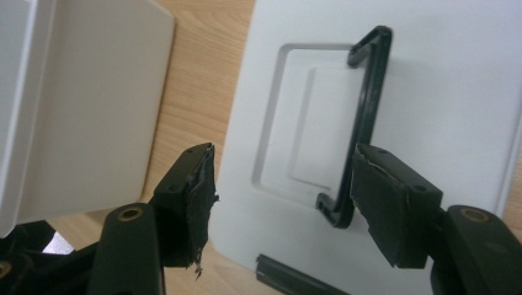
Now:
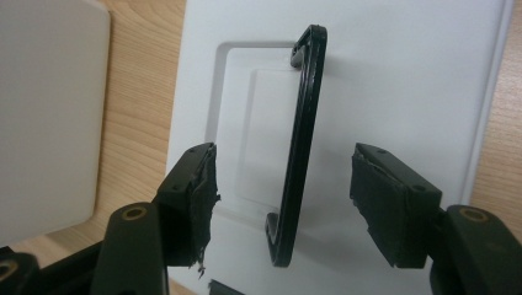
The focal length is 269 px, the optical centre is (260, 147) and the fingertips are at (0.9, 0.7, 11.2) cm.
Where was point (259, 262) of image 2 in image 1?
[307, 236]
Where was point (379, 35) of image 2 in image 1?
[432, 38]
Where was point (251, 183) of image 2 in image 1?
[305, 167]
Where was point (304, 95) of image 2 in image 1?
[368, 88]
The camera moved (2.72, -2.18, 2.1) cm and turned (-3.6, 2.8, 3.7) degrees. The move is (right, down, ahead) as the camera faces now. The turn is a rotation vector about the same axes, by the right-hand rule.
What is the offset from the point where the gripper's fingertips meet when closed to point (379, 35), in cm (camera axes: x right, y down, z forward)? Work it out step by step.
Same point in image 1: (432, 38)
Lens distortion: small
With the camera's turn undone = (432, 38) rotated by (3.6, -2.8, -3.7) degrees = (411, 11)
Shift in x = 411 - 379 = 32 px
Pixels from centre = 411 - 260 = 151 px
Depth = (focal length · move right - pixels from centre · move ahead) / shift = (269 · 2.72 - 151 · 2.1) / 32 = (731.68 - 317.1) / 32 = 414.58 / 32 = 13.0 cm
Right of the camera = (x - centre x) · depth / focal length = (379 - 260) · 13.0 / 269 = 5.8 cm
Down from the camera = (y - centre y) · depth / focal length = (35 - 147) · 13.0 / 269 = -5.4 cm
From the fingertips = (right, down, depth) - fingertips = (5.8, -5.4, 13.0) - (0.9, 0.7, 11.2) = (4.9, -6.1, 1.8) cm
Would closing now pinch that exact spot? no
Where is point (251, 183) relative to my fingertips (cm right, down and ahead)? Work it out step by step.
Same point in image 1: (305, 167)
Lens distortion: small
With the camera's turn undone = (305, 167) rotated by (3.6, -2.8, -3.7) degrees = (292, 147)
Shift in x = 292 - 251 = 41 px
Pixels from centre = 292 - 260 = 32 px
Depth = (focal length · move right - pixels from centre · move ahead) / shift = (269 · 2.72 - 32 · 2.1) / 41 = (731.68 - 67.2) / 41 = 664.48 / 41 = 16.2 cm
Right of the camera = (x - centre x) · depth / focal length = (251 - 260) · 16.2 / 269 = -0.5 cm
Down from the camera = (y - centre y) · depth / focal length = (183 - 147) · 16.2 / 269 = 2.2 cm
From the fingertips = (right, down, depth) - fingertips = (-0.5, 2.2, 16.2) - (0.9, 0.7, 11.2) = (-1.4, 1.5, 5.0) cm
Would closing now pinch that exact spot? no
